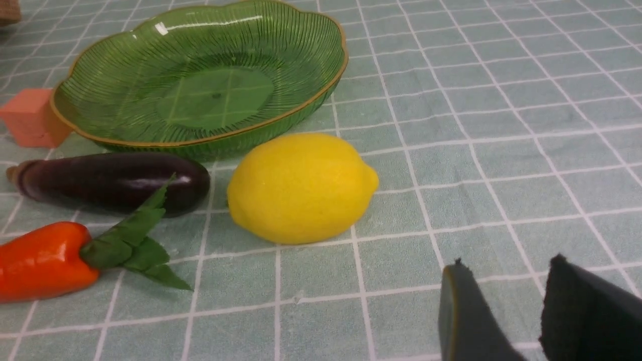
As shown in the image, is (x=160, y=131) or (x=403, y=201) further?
(x=160, y=131)

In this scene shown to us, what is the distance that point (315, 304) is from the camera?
0.254 m

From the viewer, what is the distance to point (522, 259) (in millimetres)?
264

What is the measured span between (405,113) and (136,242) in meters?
0.232

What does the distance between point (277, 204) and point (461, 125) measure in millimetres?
185

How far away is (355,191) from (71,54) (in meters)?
0.440

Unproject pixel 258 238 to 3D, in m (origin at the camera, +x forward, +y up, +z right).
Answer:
(0.293, -0.032, -0.046)

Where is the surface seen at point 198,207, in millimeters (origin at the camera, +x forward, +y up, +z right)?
(318, -13, -92)

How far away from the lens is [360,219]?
29.8 cm

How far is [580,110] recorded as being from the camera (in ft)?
1.192

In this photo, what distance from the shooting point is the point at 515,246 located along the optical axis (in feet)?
0.889

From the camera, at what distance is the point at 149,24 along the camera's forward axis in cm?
45.6

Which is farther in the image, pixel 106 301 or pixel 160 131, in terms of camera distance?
pixel 160 131

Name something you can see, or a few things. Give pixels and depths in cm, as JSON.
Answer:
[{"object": "lemon", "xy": [301, 188], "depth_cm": 24.9}]

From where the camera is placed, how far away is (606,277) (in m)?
0.251

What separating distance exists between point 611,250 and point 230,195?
0.223 m

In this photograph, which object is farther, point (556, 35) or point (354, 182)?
point (556, 35)

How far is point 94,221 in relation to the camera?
0.317 metres
